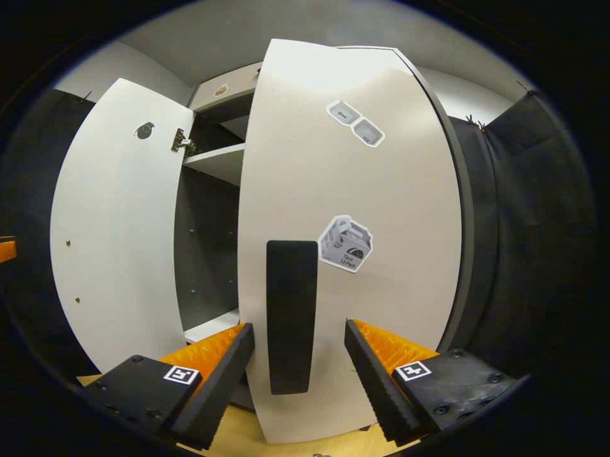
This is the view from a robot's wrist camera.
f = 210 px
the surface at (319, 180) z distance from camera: 0.166 m
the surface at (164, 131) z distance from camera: 0.291 m
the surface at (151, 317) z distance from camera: 0.262 m
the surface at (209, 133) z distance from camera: 0.432 m
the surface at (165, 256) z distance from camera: 0.323 m
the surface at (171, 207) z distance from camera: 0.342 m
